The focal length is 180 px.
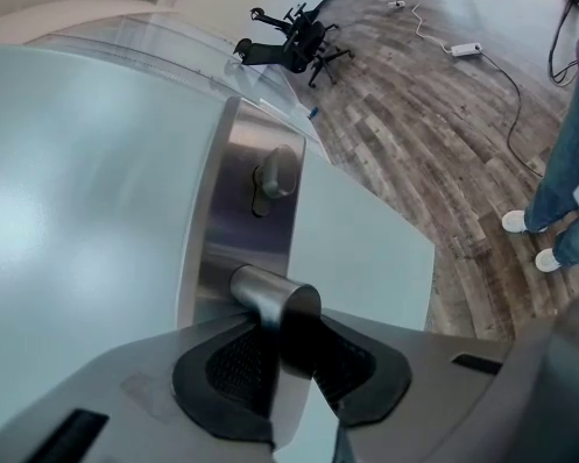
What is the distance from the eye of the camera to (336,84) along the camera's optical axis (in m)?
1.559

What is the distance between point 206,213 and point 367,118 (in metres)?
1.580

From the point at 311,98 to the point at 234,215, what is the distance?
245.1 centimetres

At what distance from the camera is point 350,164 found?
4.195 feet

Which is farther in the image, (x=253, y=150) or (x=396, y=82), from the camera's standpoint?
(x=396, y=82)

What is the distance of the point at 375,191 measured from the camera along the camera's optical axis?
1.080 meters

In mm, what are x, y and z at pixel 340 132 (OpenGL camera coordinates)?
(464, 887, -1409)

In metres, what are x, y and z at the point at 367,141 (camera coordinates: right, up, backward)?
(0.598, 0.680, -1.184)

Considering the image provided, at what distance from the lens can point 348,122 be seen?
1.351 meters

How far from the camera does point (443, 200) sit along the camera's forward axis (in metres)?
0.752

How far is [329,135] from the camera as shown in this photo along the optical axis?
151.8 centimetres

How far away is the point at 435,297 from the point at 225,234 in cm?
102.4

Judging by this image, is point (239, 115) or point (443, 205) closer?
point (239, 115)

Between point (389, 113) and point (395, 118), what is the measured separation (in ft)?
0.250

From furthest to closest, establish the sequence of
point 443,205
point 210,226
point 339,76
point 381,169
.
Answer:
point 339,76
point 381,169
point 443,205
point 210,226

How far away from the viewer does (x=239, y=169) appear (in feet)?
0.340

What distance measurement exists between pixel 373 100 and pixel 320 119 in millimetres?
620

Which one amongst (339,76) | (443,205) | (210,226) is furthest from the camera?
(339,76)

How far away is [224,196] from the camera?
0.331ft

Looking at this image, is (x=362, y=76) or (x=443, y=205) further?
(x=362, y=76)

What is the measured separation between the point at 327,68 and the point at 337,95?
700mm

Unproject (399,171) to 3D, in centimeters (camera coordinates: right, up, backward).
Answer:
(68.8, 36.9, -97.0)

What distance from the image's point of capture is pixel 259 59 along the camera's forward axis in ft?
4.670
